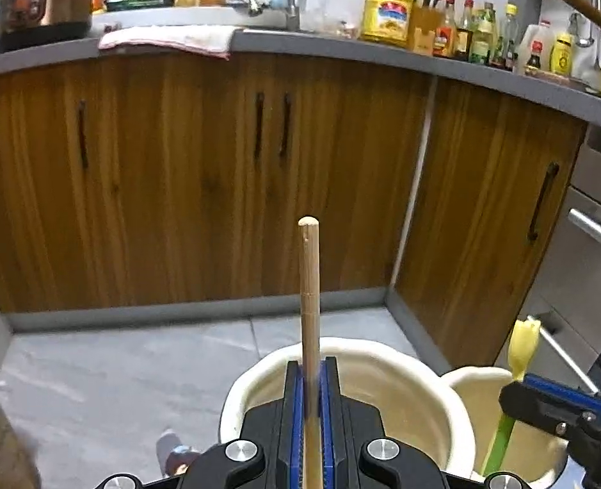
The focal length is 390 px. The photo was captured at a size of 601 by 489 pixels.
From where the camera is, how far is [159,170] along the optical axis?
857 mm

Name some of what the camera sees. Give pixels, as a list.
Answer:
- wooden chopstick (308, 295)

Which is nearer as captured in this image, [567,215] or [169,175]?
[567,215]

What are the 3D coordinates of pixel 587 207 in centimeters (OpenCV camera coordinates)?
(46.1, -6.9, 51.4)

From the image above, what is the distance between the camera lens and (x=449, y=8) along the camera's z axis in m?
1.07

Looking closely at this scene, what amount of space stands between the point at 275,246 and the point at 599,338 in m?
0.79

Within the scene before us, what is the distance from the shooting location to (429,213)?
0.99 meters

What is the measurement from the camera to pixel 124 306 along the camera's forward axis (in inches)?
39.69

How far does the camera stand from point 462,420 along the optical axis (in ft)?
0.39

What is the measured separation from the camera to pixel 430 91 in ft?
3.03

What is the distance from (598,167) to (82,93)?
988 millimetres

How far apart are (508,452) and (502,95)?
721 mm

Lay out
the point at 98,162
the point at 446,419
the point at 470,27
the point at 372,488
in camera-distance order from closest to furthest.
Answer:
1. the point at 372,488
2. the point at 446,419
3. the point at 98,162
4. the point at 470,27

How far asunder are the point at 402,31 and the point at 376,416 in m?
1.36

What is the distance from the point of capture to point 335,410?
3.58 inches

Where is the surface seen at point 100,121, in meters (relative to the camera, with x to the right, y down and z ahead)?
(-0.440, -0.277, 0.762)

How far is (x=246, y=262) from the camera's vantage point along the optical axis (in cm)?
104.0

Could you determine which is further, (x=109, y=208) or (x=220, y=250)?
(x=220, y=250)
